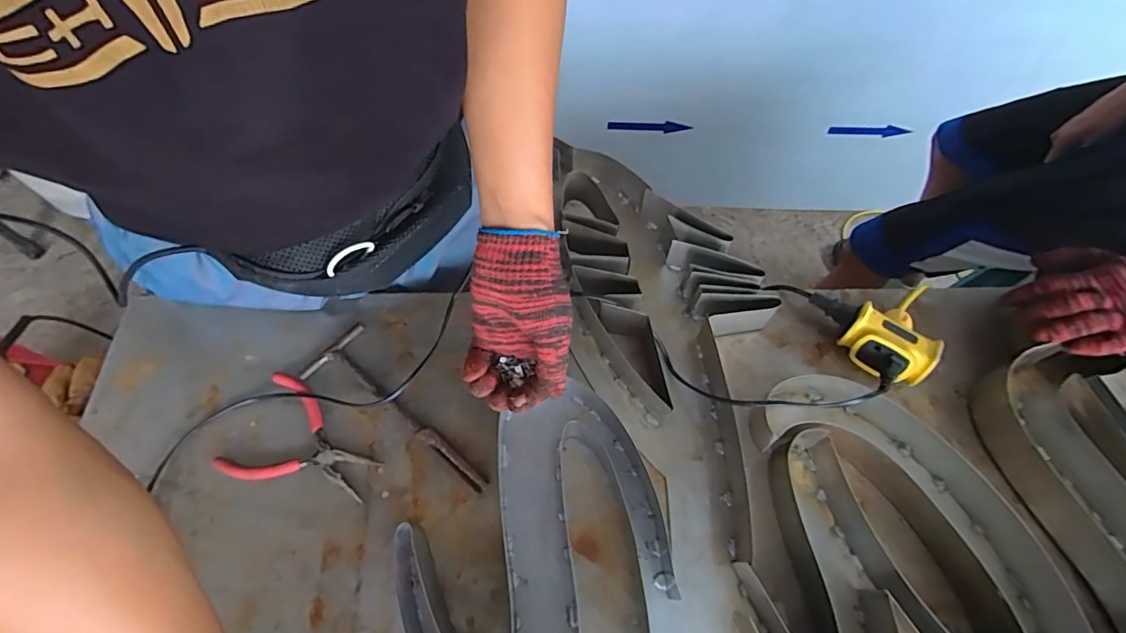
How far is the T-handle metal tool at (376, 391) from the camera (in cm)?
52.7
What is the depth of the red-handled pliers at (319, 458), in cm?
51.0
